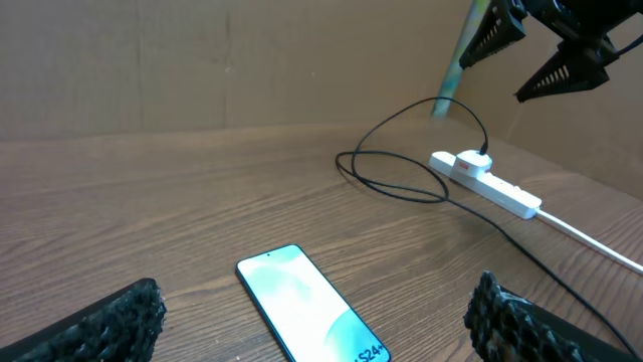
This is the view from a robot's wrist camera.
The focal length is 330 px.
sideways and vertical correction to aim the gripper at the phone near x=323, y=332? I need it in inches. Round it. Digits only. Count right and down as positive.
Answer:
(0, 7)
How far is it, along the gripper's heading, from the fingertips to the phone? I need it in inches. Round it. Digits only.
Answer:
5
